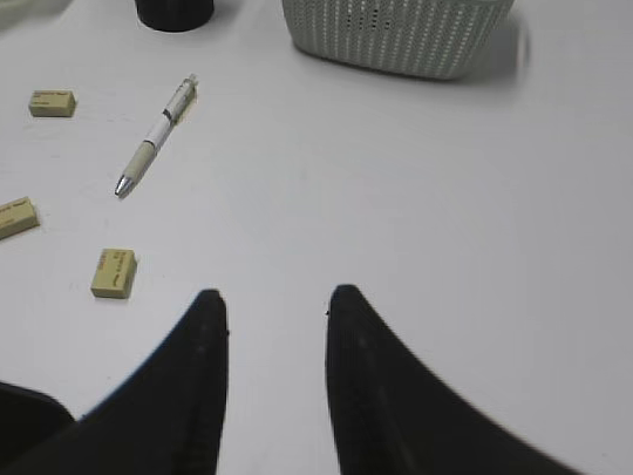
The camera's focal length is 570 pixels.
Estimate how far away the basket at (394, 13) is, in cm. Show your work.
True span ≈ 17.7 cm
Opposite edges: (285, 17), (503, 17)
Span in pixels = 503 − 285 = 218 px
Distance from the camera = focal length × true span ÷ span in pixels = 570 × 17.7 ÷ 218 = 46.3 cm
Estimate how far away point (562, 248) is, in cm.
39.7
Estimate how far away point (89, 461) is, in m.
0.063
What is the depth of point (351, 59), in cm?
50.3
